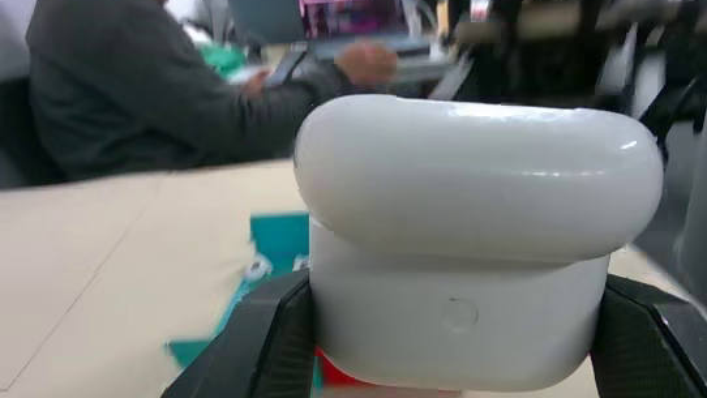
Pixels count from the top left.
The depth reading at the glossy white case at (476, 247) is 0.076 metres.
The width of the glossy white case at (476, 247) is 0.048 metres.
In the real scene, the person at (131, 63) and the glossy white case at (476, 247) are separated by 0.940 metres, point to point.
